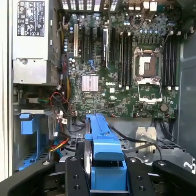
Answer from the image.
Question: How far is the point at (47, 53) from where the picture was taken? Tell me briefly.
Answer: Looks like 28.9cm.

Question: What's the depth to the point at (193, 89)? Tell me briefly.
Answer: About 40.6cm from the camera.

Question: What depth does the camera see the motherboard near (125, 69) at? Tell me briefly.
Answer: Roughly 44.5cm.

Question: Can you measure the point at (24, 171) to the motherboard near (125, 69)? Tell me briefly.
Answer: Straight line: 39.7cm.

